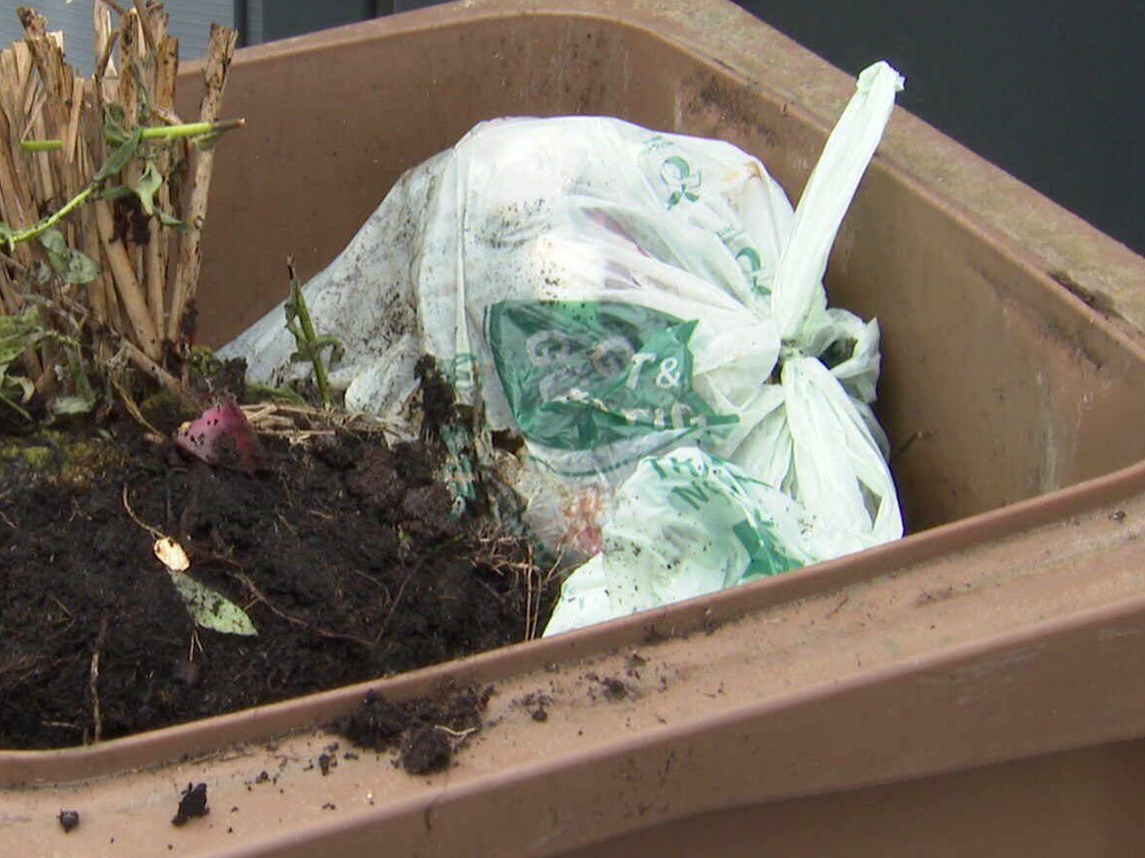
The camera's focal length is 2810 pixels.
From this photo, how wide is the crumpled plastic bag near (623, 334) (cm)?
About 20.5 cm.
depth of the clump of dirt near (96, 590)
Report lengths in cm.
About 90.5 cm.
